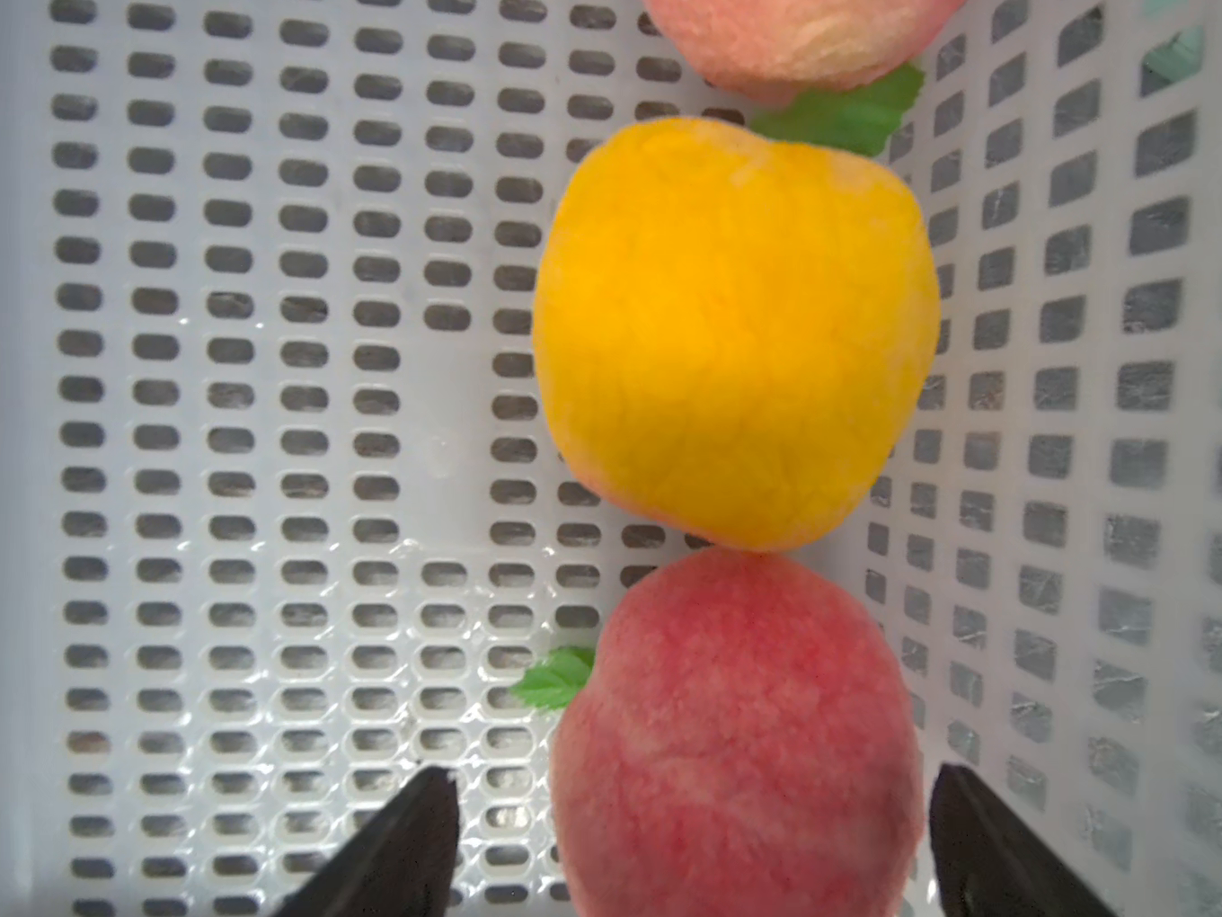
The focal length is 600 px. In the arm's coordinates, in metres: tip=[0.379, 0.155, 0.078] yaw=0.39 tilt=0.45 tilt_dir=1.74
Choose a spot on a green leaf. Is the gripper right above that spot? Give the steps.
Green leaf: at (551, 686)
Spot straight below the gripper: (693, 808)
Error right in the image ≈ -0.028 m
Error up in the image ≈ 0.000 m
Image right, in the arm's axes = (cos(yaw), sin(yaw)) = (cos(0.39), sin(0.39)) = (0.925, 0.380)
Image up, in the arm's axes = (-sin(yaw), cos(yaw)) = (-0.380, 0.925)
Move = error right × image right + error up × image up = -0.028 × (0.925, 0.380) + 0.000 × (-0.380, 0.925) = (-0.026, -0.011) m
New position = tip + move = (0.379, 0.155) + (-0.026, -0.011) = (0.353, 0.144) m
Distance to move = √((-0.026)² + (-0.011)²) = 0.028 m
Lined up (within 0.02 m)? 0.028 ≥ 0.02, so no
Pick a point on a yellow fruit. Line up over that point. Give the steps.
Yellow fruit: at (736, 285)
Spot straight below the gripper: (693, 808)
Error right in the image ≈ 0.004 m
Error up in the image ≈ 0.074 m
Image right, in the arm's axes = (cos(yaw), sin(yaw)) = (cos(0.39), sin(0.39)) = (0.925, 0.380)
Image up, in the arm's axes = (-sin(yaw), cos(yaw)) = (-0.380, 0.925)
Move = error right × image right + error up × image up = 0.004 × (0.925, 0.380) + 0.074 × (-0.380, 0.925) = (-0.024, 0.070) m
New position = tip + move = (0.379, 0.155) + (-0.024, 0.070) = (0.355, 0.225) m
Distance to move = √((-0.024)² + 0.070²) = 0.074 m
Lined up before moving (within 0.02 m)? 0.074 ≥ 0.02, so no
